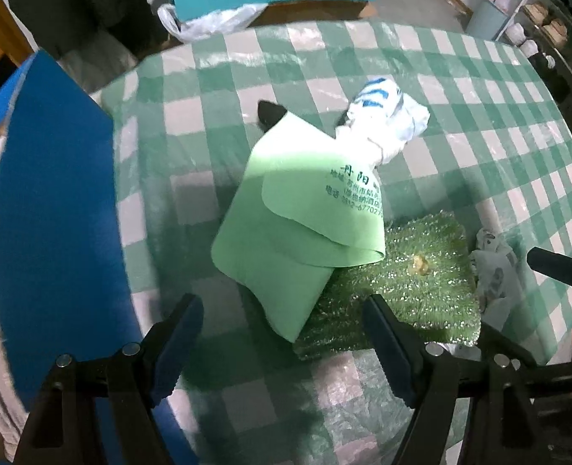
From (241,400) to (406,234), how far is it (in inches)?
5.45

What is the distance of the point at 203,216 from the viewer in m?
0.157

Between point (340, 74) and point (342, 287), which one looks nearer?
point (342, 287)

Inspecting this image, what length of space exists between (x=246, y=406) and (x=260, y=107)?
194 millimetres

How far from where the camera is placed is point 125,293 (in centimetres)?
14.4

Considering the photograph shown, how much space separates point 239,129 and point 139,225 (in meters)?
0.099

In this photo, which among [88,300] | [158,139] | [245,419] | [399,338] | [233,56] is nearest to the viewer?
[399,338]

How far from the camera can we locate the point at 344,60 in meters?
0.194

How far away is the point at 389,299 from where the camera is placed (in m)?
0.110

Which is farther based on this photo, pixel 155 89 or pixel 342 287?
pixel 155 89

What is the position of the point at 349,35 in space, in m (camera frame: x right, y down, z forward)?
(0.063, -0.190, 0.190)

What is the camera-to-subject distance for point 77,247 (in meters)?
0.108

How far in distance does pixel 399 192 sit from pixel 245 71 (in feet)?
0.523

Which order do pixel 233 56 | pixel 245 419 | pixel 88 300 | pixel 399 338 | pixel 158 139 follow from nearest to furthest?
pixel 399 338 < pixel 88 300 < pixel 245 419 < pixel 158 139 < pixel 233 56

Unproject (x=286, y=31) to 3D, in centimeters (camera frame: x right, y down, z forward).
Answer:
(0.1, -18.5, 18.5)

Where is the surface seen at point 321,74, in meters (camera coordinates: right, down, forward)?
(0.032, -0.137, 0.191)

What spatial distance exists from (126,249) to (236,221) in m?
0.086

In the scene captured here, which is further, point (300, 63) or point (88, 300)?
point (300, 63)

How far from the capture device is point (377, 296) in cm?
10.4

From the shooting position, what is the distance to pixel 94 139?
0.475 feet

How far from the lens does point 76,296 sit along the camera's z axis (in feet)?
0.312

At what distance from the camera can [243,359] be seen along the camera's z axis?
5.57 inches

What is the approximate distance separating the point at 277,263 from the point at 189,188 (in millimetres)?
79
